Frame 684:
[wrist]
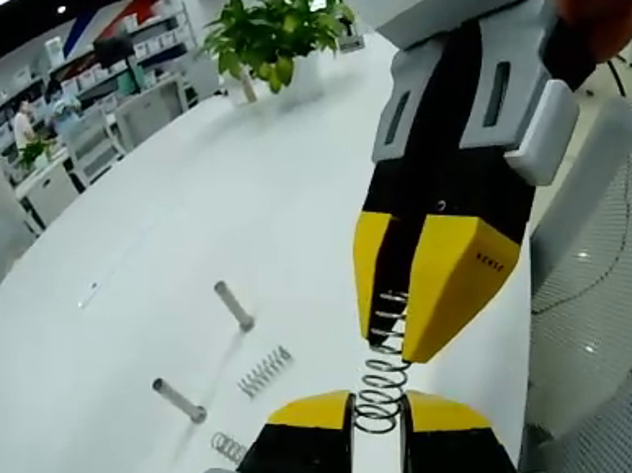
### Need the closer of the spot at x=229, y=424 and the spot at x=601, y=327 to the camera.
The spot at x=601, y=327

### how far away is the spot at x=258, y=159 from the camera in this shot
~63.4 cm

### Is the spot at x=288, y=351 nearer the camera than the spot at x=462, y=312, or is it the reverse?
The spot at x=462, y=312

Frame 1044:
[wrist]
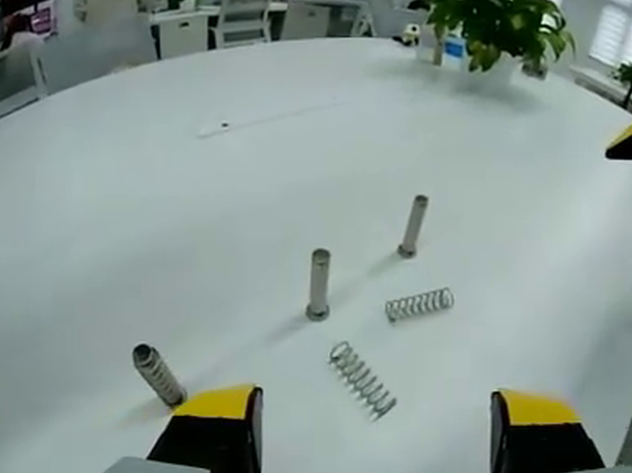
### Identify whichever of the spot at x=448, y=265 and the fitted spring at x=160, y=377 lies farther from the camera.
The spot at x=448, y=265

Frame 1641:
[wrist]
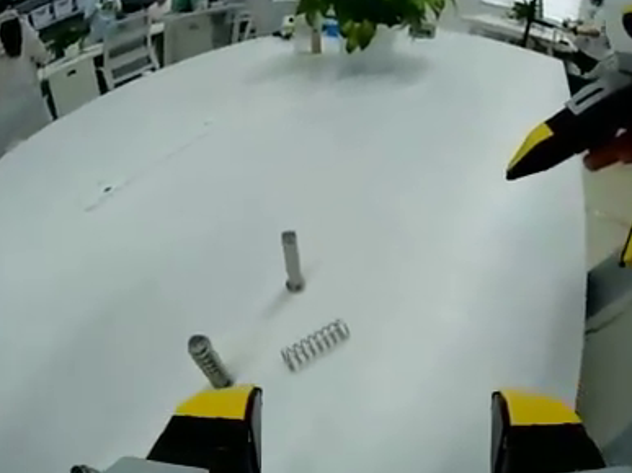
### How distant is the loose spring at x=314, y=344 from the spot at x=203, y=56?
~114.6 cm

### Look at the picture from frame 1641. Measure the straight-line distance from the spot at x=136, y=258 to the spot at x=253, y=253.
~13.2 cm

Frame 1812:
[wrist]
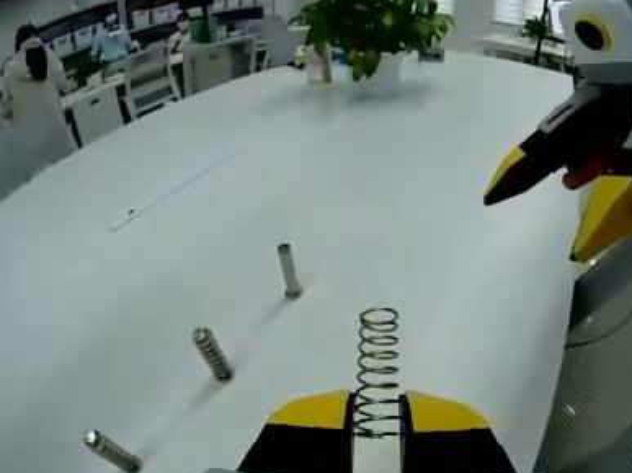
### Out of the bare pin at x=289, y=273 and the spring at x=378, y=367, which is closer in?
The spring

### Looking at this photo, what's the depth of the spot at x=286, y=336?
~29.2 cm

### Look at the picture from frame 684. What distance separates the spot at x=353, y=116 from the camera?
~67.0 cm

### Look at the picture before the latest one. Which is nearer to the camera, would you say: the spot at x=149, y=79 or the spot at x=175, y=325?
The spot at x=175, y=325

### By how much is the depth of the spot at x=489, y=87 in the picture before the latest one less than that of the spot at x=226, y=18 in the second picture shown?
169.1 cm

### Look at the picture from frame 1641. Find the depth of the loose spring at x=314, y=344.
~25.0 cm

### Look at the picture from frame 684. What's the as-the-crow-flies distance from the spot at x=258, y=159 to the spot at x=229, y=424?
~48.7 cm

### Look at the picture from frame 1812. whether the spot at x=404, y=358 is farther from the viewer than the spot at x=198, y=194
No

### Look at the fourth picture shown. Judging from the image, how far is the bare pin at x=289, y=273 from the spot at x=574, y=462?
~28.8 cm

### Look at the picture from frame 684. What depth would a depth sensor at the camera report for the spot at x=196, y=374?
~29.7 cm

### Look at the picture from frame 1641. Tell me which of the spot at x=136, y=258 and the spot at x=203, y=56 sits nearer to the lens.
The spot at x=136, y=258

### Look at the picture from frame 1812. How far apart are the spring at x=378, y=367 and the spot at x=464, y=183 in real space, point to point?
~32.1 cm

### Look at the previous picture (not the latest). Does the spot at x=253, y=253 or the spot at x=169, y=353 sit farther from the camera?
The spot at x=253, y=253

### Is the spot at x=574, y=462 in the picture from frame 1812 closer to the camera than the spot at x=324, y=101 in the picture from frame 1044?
Yes

